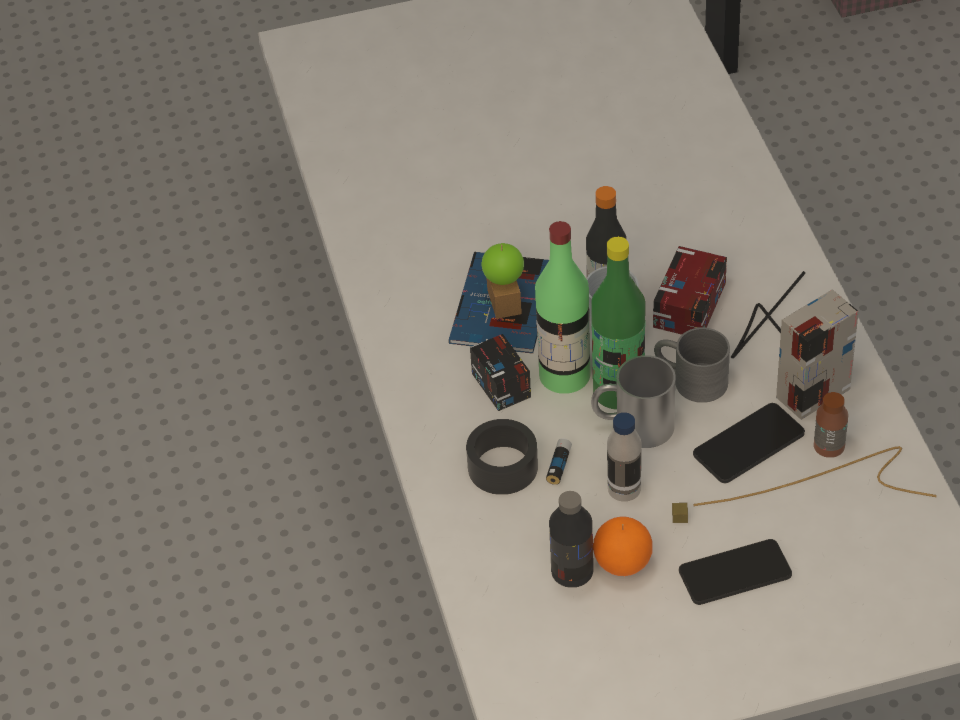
- Let me know whether the box at pixel 816,353 is farther from the camera than 5 feet.
- Yes
- Camera distance of the battery at pixel 558,461?
- The battery at pixel 558,461 sits 10.5 feet from the camera.
- What distance is pixel 551,334 from the camera at?
- From where the picture was taken, pixel 551,334 is about 10.5 feet away.
- whether pixel 354,573 is farther from the viewer than the bottle at pixel 831,426
- Yes
- Checking: how far is the block at pixel 680,512 from my camera right now?
- From the viewpoint of this photo, the block at pixel 680,512 is 10.2 feet away.
- Find the depth of pixel 471,348.
- The distance from the camera to pixel 471,348 is 10.8 feet.
- What's the 3D distance the bottle at pixel 831,426 to the box at pixel 816,353?
- A string stretched from the bottle at pixel 831,426 to the box at pixel 816,353 would measure 0.3 feet.
- What's the range from the camera to pixel 367,580?
- Pixel 367,580 lies at roughly 12.6 feet from the camera.
